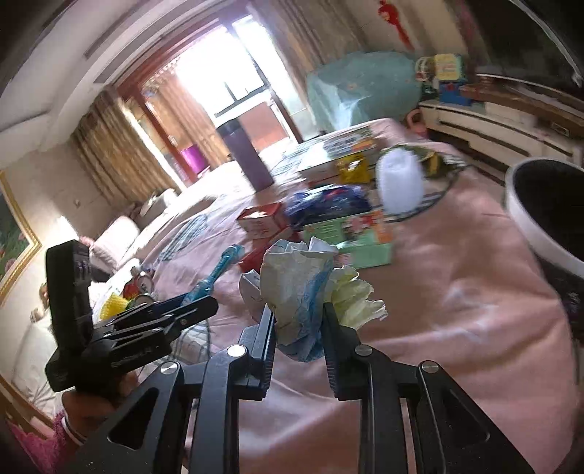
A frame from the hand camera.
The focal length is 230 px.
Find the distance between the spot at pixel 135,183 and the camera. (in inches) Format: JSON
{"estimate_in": 83.1}

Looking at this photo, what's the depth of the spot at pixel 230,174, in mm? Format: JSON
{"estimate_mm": 1712}

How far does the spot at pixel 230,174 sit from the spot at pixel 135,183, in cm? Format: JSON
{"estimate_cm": 146.0}

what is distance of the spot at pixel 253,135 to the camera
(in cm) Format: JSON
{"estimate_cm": 334.1}

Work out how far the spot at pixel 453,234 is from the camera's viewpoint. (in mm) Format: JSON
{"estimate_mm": 186}

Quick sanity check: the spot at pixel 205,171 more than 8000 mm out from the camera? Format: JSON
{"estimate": false}

